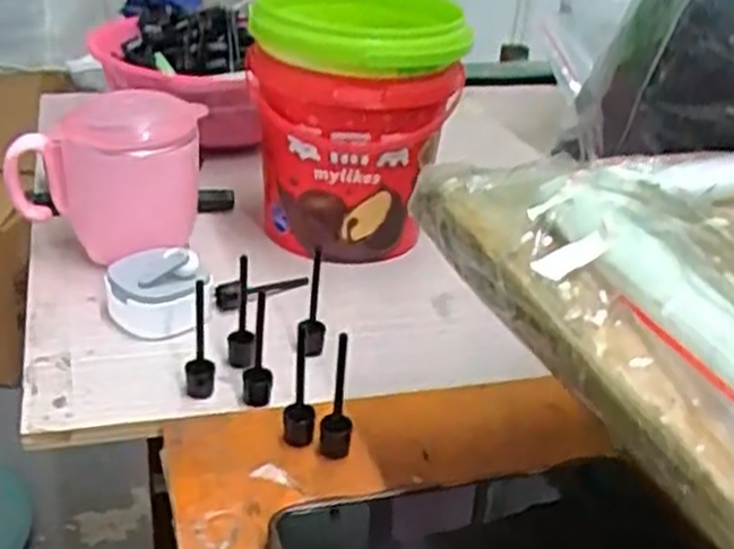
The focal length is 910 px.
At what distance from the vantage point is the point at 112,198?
0.543 m

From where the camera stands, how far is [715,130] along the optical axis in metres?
0.454

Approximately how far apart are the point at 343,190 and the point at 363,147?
0.029 m

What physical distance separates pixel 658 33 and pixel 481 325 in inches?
7.44

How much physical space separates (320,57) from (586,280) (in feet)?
0.882

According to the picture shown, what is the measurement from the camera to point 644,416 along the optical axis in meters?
0.246

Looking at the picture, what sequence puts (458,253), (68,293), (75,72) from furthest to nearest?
(75,72)
(68,293)
(458,253)

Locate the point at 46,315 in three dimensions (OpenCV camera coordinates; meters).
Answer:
(-0.180, 0.023, 0.507)

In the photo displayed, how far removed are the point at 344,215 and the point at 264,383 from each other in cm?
14.8

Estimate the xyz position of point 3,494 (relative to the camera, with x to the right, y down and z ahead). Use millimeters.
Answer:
(-536, 324, 1337)

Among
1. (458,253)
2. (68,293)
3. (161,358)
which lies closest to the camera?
(458,253)

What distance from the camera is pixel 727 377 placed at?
23.9 cm

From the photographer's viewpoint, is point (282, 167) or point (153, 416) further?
point (282, 167)

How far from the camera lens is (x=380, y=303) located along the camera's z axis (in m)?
0.542

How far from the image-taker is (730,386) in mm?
237

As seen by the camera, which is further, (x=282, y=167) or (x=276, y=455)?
(x=282, y=167)

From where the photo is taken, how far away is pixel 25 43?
5.009 ft

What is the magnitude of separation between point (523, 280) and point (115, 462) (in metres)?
1.183

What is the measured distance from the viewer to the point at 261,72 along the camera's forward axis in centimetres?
53.1

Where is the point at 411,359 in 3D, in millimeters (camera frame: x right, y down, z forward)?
(25, 48, 512)

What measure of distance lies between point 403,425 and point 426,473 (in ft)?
0.133

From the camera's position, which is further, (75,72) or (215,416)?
(75,72)

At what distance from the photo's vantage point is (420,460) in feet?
1.354
